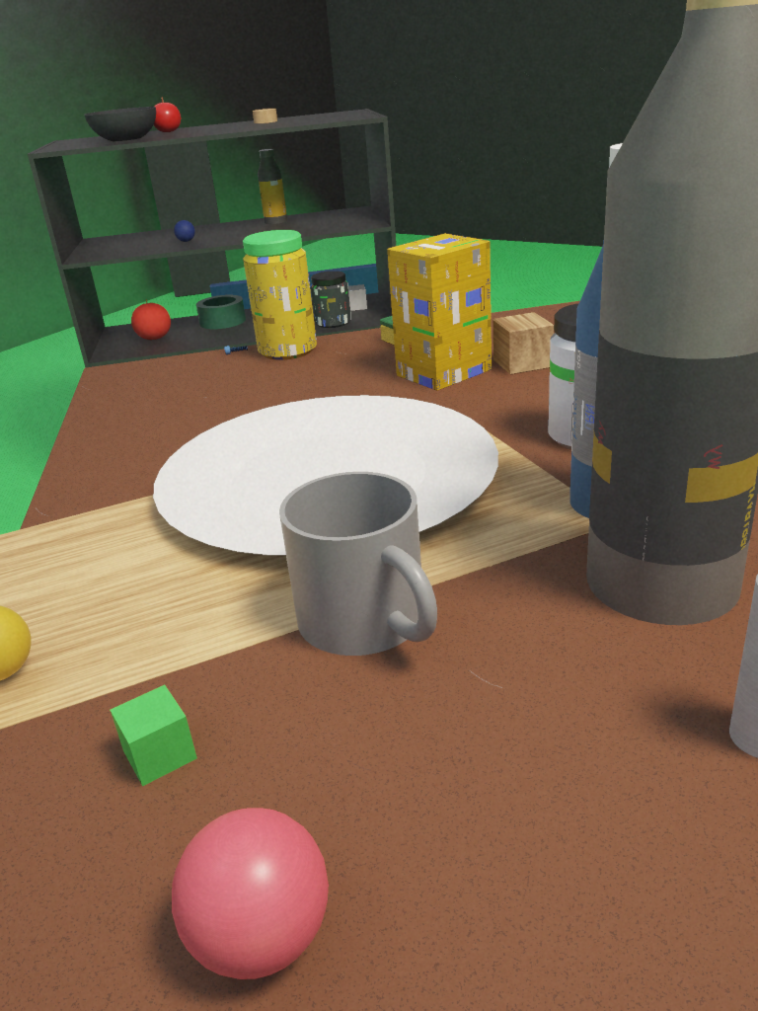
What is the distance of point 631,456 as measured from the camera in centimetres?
42.0

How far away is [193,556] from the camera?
558 millimetres

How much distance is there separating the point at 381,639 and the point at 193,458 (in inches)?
11.15

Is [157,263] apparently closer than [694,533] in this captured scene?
No

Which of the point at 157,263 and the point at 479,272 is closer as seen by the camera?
the point at 479,272

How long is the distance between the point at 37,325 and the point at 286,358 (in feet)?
9.33

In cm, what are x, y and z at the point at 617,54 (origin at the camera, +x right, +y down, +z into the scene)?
(103.0, -194.8, 354.1)

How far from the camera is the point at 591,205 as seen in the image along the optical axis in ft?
12.78

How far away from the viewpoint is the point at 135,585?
532 mm

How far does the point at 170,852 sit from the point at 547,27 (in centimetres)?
410.6

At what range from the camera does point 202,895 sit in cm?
27.7

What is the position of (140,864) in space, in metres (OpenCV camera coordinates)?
(-0.101, 0.152, 0.348)

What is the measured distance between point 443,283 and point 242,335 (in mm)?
1133

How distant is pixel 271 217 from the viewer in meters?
1.80

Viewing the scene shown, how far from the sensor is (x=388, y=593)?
1.442 ft

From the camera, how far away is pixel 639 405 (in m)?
0.40

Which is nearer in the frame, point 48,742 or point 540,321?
point 48,742
